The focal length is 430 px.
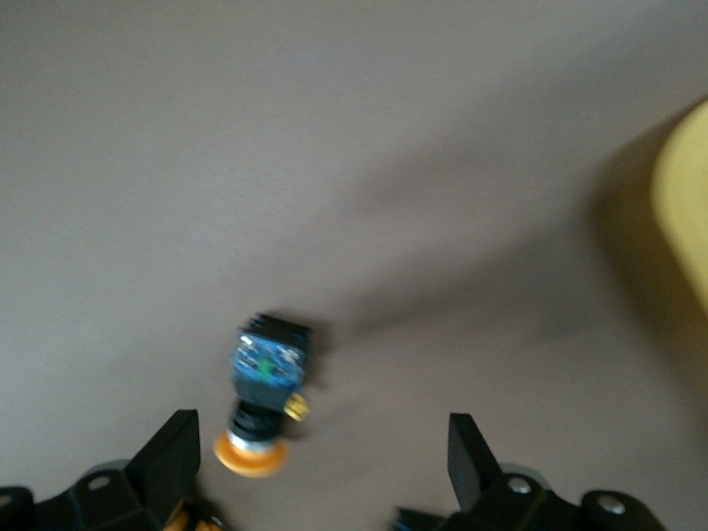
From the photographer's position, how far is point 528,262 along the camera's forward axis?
0.712ft

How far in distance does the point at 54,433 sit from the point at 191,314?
136 millimetres

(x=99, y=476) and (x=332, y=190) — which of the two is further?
(x=332, y=190)

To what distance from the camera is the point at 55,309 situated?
0.26 meters

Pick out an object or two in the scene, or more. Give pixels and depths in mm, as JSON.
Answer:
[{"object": "yellow tray", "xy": [680, 221], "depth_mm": 171}]

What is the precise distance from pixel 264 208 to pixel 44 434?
0.720 ft

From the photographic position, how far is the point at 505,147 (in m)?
0.21

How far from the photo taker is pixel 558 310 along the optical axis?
0.22 metres

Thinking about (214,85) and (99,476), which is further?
(214,85)

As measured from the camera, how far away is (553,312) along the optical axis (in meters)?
0.22

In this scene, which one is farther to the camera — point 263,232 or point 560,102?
point 263,232

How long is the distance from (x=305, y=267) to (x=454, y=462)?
5.05 inches

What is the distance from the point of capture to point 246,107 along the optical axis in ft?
0.71

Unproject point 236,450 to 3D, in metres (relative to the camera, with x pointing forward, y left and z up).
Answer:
(0.225, 0.064, -0.097)

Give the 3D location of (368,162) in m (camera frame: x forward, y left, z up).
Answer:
(0.216, -0.006, 0.053)

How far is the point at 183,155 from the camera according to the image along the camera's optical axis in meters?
0.23

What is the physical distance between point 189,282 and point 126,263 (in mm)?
39

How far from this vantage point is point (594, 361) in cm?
22.4
